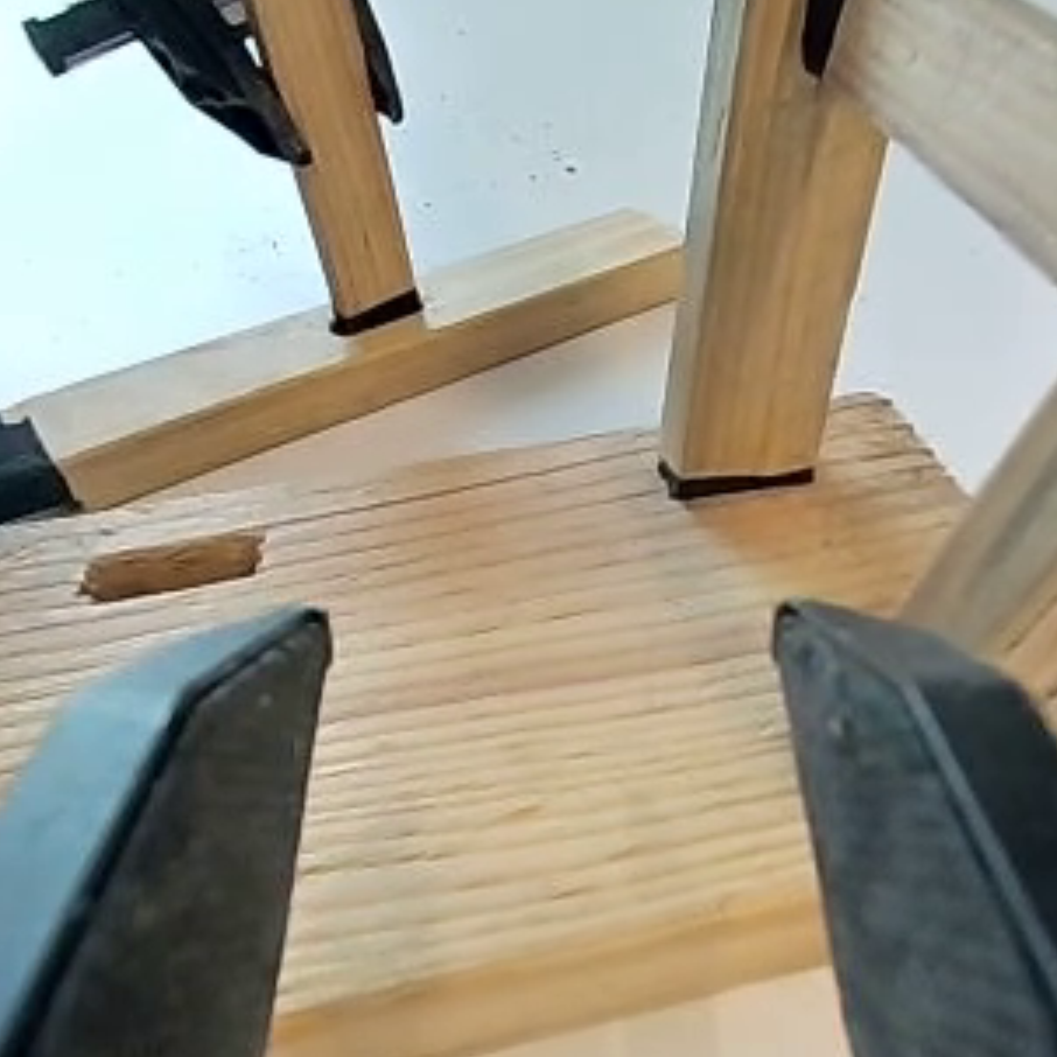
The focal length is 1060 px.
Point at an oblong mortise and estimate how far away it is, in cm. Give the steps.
Pixel: (176, 565)
Opposite edges: (80, 583), (259, 551)
Size in the image = √((259 - 80)² + (583 - 551)²) = 182 px
Physical size ≈ 3.7 cm
Depth = focal length · physical size / size in the image = 1060 · 3.7 / 182 = 21.5 cm
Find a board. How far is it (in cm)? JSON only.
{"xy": [558, 841], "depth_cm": 17.2}
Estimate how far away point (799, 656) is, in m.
0.10
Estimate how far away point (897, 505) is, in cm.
22.2
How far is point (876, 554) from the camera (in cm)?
21.2
